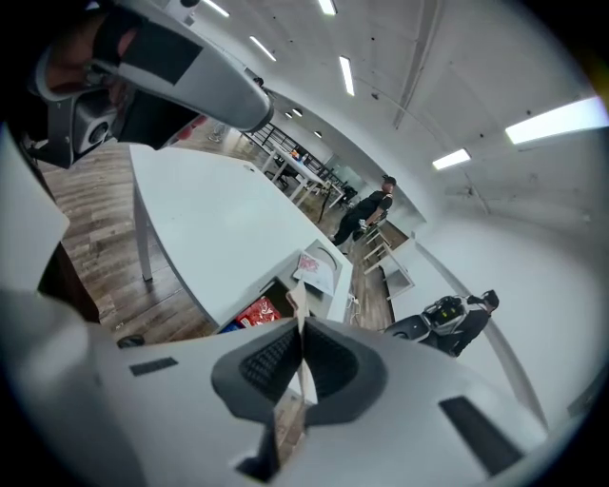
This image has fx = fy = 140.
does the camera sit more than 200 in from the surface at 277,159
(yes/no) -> No.
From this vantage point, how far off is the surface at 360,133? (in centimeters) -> Approx. 337.7 cm.
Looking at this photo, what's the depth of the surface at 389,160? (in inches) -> Approx. 132.4 in.
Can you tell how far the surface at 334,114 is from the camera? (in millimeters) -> Approx. 3365 mm.
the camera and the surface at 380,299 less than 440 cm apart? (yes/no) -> Yes.
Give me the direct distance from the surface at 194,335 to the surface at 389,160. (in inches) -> Approx. 197.9 in.
